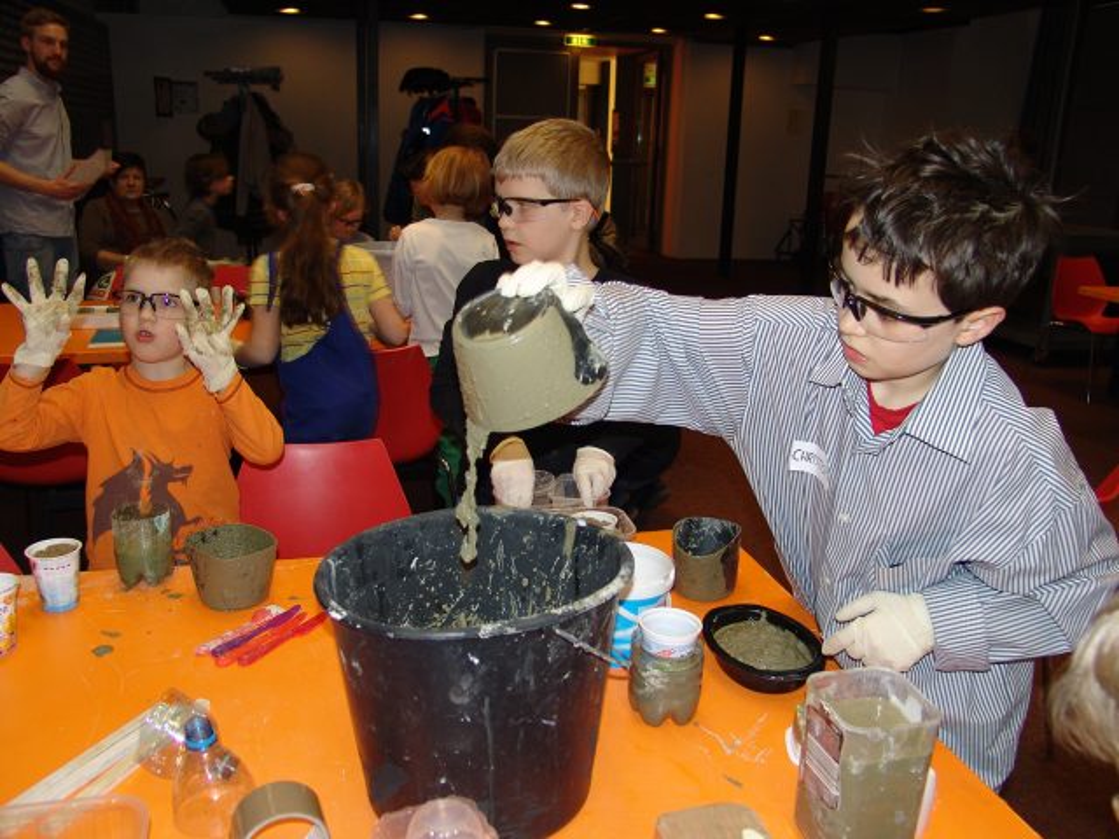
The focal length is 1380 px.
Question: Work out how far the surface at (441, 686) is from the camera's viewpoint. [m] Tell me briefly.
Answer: Close to 1.19 metres.

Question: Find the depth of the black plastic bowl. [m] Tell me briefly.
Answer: 1.47 metres, roughly.

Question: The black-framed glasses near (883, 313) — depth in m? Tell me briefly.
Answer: The camera is 1.43 metres from the black-framed glasses near (883, 313).

